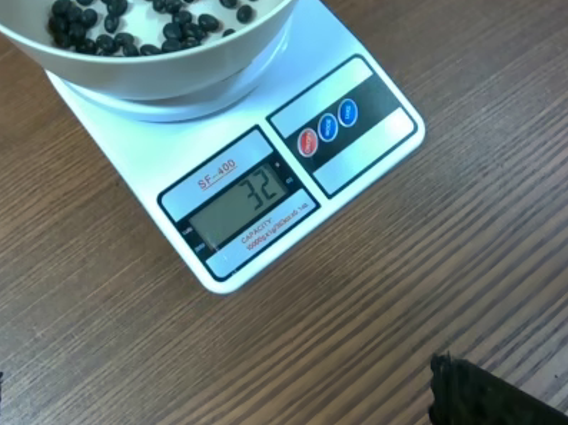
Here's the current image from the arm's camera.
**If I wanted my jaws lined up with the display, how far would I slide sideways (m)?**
right by 0.018

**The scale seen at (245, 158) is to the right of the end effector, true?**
yes

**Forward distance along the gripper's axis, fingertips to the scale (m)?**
0.163

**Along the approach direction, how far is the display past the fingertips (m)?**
0.154

